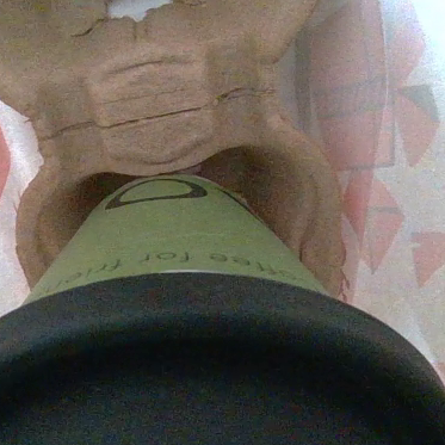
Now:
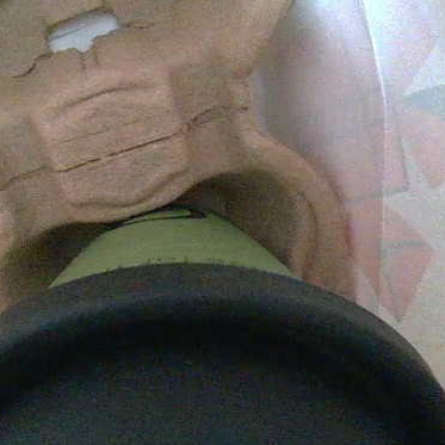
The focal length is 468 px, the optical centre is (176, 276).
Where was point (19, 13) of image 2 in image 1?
out of view
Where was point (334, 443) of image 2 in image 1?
on the gripper
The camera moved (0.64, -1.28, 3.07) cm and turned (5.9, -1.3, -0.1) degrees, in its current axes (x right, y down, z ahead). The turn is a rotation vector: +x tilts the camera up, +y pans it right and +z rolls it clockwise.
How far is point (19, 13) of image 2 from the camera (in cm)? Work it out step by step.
Same point in image 1: out of view, so can't triangulate
Depth ≈ 12.6 cm
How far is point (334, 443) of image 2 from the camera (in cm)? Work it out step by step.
Same point in image 1: it moves with the camera, so can't triangulate
Depth ≈ 5.2 cm
